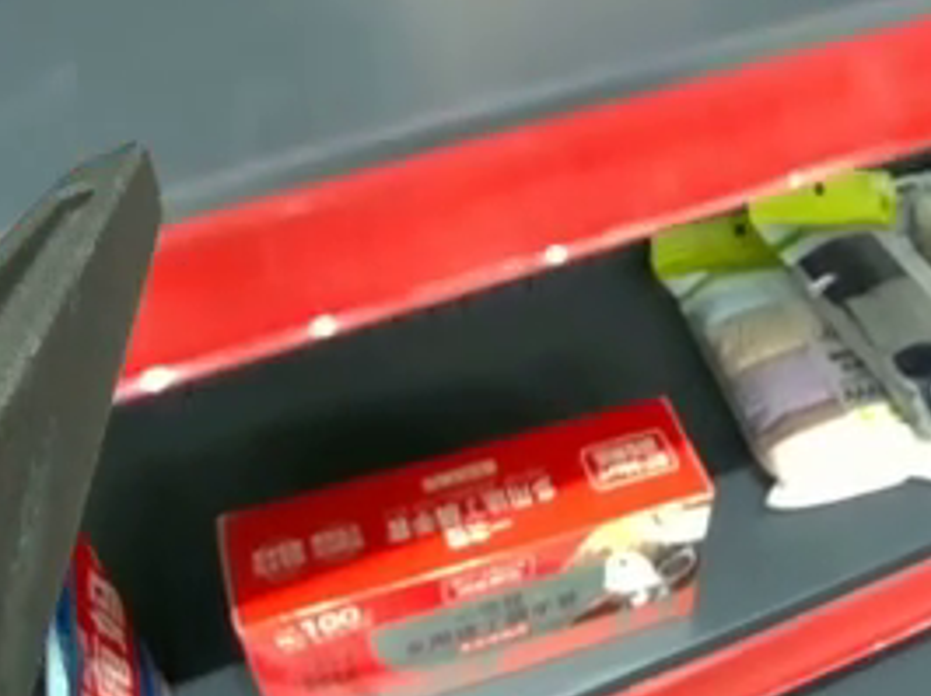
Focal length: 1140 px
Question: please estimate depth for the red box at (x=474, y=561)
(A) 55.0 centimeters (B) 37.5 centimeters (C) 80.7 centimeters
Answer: (A) 55.0 centimeters

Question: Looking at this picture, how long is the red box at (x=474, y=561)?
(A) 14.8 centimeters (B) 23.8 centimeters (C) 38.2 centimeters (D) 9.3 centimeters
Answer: (B) 23.8 centimeters

